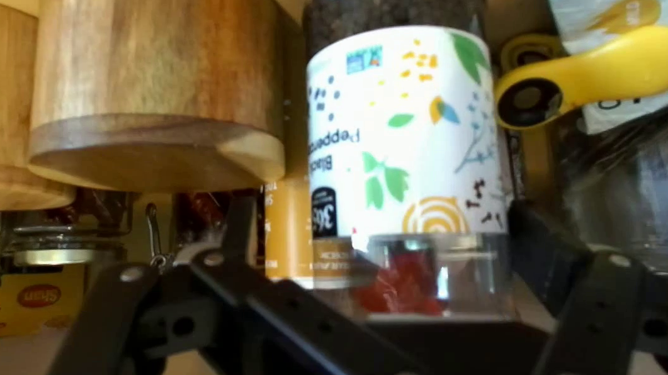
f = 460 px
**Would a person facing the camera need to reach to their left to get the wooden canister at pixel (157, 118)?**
No

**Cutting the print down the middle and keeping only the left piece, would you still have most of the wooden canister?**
Yes

